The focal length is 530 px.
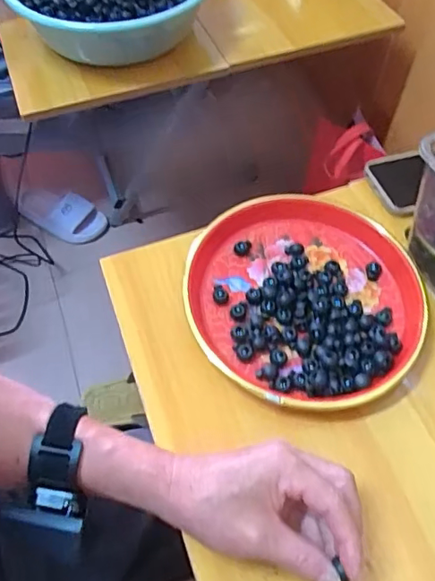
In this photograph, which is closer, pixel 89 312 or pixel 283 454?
pixel 283 454

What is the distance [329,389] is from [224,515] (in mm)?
139

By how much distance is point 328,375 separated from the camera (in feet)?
1.520

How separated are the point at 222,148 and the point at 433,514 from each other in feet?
2.567

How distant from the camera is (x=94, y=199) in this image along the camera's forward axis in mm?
1099

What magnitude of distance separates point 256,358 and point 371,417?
0.349 feet

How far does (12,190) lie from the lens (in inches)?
41.60

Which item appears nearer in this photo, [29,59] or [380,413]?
[380,413]

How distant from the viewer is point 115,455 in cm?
39.1

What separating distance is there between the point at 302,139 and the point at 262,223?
52.0cm

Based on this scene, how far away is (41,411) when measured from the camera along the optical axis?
39.6 cm

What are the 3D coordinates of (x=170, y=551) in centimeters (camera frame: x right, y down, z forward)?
(-4.8, 25.5, 56.6)

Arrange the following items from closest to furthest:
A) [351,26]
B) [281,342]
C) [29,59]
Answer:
[281,342] → [29,59] → [351,26]

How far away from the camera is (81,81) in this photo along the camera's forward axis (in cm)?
66.9

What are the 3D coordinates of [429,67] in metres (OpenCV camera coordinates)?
(0.327, -0.345, 0.798)

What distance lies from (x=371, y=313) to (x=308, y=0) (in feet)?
1.881

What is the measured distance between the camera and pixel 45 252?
3.446ft

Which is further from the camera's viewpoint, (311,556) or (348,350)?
(348,350)

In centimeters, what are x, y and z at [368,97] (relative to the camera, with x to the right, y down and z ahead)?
(26.2, -33.7, 89.9)

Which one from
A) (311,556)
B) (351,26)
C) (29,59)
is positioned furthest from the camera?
(351,26)

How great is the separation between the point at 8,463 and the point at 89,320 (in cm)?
67.3

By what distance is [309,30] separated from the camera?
81.2 centimetres

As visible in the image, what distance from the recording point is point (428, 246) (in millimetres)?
506
